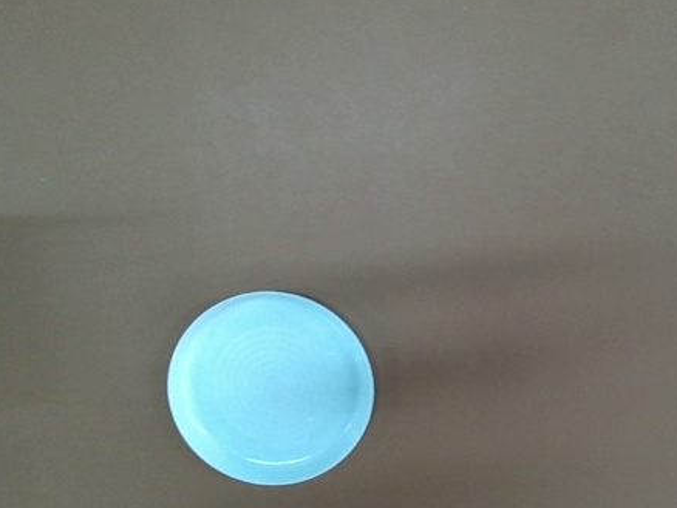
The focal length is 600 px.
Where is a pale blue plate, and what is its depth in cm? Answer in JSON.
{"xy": [271, 385], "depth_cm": 55.6}
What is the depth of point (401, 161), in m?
0.522
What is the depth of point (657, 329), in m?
0.560
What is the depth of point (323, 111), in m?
0.511
